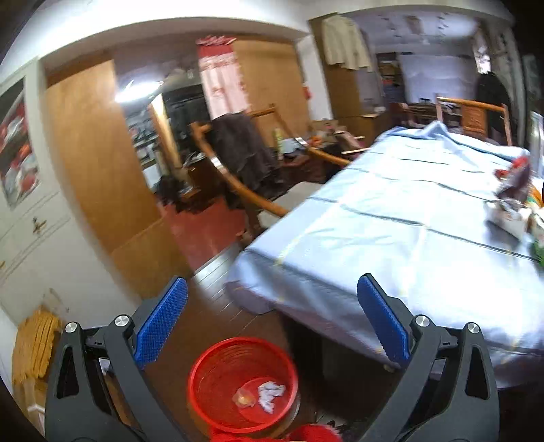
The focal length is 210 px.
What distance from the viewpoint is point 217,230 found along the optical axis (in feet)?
7.77

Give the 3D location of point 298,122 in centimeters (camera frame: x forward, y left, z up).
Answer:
(234.4, -31.3, 114.6)

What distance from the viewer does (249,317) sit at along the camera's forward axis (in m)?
1.07

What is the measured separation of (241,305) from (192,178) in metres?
3.11

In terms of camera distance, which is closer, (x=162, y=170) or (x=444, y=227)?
(x=444, y=227)

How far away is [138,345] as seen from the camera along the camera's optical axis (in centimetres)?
5.5

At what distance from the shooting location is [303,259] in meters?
0.26

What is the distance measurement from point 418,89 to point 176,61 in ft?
16.00

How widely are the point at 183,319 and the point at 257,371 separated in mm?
942

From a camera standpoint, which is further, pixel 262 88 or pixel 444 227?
pixel 262 88

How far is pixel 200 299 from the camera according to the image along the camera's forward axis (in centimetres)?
128.0

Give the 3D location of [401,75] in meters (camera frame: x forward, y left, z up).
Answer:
(3.425, -3.104, 3.415)

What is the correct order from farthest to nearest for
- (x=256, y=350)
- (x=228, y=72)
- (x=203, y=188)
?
(x=203, y=188) > (x=228, y=72) > (x=256, y=350)

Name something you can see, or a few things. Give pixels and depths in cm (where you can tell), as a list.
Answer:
- crumpled white paper (270, 396): 35.2 cm
- small clear wrapper (244, 400)
- dark wood floor (211, 306): 120.1 cm

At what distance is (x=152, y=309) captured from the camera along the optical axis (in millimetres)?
74

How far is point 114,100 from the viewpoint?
36.93 inches

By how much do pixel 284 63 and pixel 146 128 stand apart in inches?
147.97

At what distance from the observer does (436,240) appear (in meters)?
0.22
